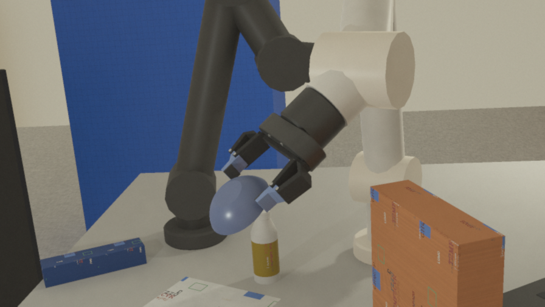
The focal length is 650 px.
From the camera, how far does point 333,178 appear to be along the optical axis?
1739 millimetres

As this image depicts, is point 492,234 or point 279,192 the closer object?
point 492,234

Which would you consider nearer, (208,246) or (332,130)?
(332,130)

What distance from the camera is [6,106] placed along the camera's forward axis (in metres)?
2.350

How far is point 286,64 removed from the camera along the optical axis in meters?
1.232

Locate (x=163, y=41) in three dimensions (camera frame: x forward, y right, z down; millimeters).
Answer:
(2668, -446, -461)

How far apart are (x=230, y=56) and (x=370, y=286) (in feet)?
1.698

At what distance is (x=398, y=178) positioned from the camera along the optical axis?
1172mm

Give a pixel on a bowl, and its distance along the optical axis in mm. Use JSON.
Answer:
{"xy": [236, 204], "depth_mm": 813}

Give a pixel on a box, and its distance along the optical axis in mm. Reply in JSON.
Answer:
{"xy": [92, 262], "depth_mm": 1259}

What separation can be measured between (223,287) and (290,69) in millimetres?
427

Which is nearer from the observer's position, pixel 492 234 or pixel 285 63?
pixel 492 234

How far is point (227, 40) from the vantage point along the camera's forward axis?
4.172 feet

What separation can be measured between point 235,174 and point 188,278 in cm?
42.2

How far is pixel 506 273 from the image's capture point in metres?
1.173

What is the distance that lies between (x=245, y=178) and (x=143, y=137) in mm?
2028

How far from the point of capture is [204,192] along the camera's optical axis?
1.332 m

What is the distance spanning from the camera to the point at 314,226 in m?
1.433

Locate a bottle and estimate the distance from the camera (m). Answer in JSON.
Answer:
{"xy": [265, 250], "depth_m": 1.171}

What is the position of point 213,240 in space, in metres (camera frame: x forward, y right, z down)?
(1.363, -0.123, 0.183)
